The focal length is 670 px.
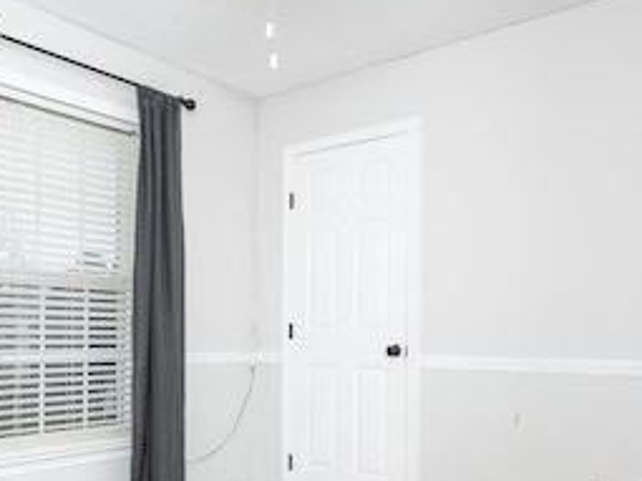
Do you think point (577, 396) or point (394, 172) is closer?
point (577, 396)

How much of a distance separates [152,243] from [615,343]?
91.7 inches

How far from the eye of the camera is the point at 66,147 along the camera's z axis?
3440 millimetres

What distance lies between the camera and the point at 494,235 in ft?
11.4

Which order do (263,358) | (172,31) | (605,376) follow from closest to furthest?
(605,376), (172,31), (263,358)

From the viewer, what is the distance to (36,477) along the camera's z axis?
3038mm

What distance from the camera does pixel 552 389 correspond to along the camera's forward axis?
3.15 metres

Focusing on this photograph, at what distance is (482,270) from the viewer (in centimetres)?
348

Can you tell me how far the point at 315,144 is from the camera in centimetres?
422

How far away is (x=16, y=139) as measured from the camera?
3.23 m

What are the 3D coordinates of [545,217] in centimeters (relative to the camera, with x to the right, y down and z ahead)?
(108, -8, 331)

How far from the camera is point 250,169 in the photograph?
4477mm

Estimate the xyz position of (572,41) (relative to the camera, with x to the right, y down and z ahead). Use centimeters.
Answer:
(117, -90, 336)

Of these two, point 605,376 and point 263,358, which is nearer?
point 605,376

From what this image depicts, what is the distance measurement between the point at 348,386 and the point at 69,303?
5.33 feet

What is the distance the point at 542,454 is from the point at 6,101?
3025mm

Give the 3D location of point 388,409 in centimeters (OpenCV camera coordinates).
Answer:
(38, 97, 369)

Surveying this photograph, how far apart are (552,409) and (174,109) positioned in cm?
255

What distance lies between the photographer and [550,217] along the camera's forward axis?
3298 millimetres

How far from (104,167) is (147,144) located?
10.0 inches

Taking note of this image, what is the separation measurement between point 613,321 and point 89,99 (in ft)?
9.04

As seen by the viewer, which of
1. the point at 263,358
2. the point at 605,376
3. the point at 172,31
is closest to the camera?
the point at 605,376

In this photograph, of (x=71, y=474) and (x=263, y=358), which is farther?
(x=263, y=358)
